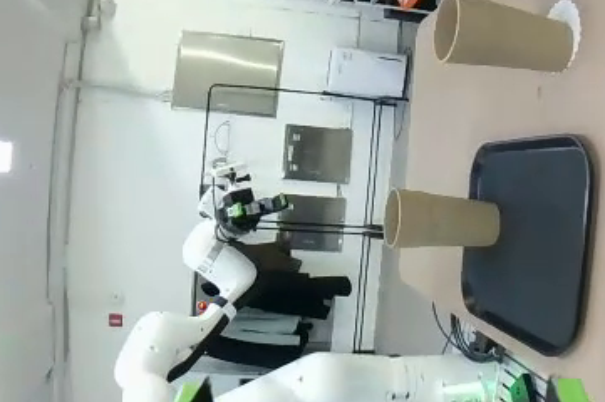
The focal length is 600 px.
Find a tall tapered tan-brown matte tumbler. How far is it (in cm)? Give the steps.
Location: (419, 220)
Endpoints: (386, 219), (498, 219)
Size in pixels = 498 − 386 = 112 px
Actual size ≈ 16.6 cm
Depth = focal length × actual size / size in pixels = 600 × 16.6 / 112 = 88.9 cm
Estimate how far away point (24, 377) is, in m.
3.698
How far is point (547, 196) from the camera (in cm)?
72.8
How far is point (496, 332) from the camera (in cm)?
84.5
